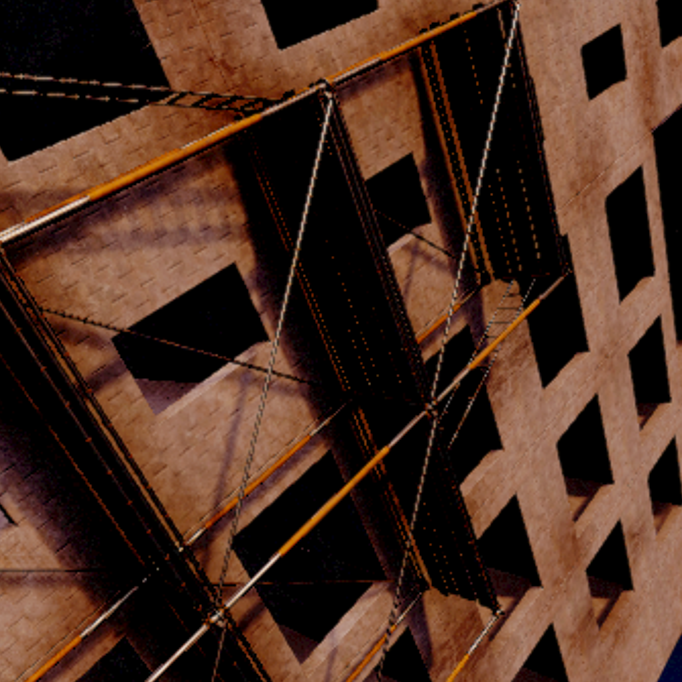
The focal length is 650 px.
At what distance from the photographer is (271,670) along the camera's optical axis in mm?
8979

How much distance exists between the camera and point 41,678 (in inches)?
263

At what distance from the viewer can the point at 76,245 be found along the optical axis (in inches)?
286

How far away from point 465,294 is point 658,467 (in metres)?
13.3

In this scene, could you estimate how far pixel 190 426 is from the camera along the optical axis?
815cm

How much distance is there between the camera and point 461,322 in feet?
39.9

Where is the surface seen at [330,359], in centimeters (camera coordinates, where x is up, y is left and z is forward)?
(-34, 16, 989)

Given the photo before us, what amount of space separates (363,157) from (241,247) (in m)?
2.71

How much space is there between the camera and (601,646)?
670 inches

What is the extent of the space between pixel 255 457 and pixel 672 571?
17.7 m

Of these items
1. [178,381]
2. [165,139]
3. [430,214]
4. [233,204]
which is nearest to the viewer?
[165,139]

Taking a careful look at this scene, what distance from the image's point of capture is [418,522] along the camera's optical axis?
34.0 ft

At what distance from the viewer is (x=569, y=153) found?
14713 mm

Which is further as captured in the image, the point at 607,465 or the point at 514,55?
the point at 607,465

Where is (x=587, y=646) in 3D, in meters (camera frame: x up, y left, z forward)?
(-8.16, -6.59, 16.41)

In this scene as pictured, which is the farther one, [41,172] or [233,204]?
[233,204]

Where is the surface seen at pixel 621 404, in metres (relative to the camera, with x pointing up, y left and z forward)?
(-1.75, -7.27, 17.14)

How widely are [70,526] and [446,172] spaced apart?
8.35 m

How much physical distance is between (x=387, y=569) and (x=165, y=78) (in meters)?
7.92

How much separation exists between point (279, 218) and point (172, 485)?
3.73 meters

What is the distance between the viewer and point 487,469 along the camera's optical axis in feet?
42.4

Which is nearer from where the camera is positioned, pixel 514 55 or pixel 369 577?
pixel 514 55

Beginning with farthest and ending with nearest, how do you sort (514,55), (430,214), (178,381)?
(178,381), (430,214), (514,55)
